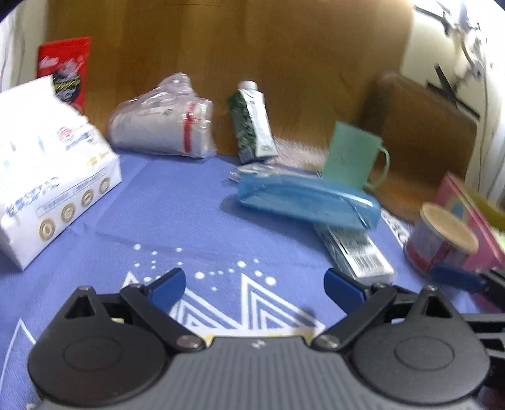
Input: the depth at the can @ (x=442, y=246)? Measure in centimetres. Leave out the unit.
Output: 18.3
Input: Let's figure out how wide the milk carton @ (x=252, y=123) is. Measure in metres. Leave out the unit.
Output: 0.056
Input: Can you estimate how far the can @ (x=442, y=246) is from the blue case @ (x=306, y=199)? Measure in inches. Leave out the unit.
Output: 6.0
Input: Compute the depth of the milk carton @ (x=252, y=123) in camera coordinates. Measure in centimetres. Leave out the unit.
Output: 33.2
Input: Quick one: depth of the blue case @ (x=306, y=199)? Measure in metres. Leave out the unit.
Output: 0.217
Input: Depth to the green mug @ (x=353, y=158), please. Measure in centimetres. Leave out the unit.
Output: 33.4
